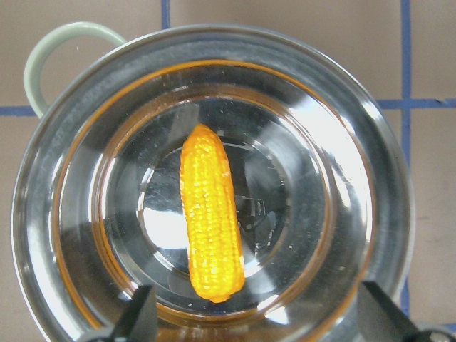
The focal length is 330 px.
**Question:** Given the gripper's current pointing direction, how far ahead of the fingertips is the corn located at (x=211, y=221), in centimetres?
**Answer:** That'd be 10.1 cm.

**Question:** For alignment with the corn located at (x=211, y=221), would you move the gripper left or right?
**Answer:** Going by the photo, left.

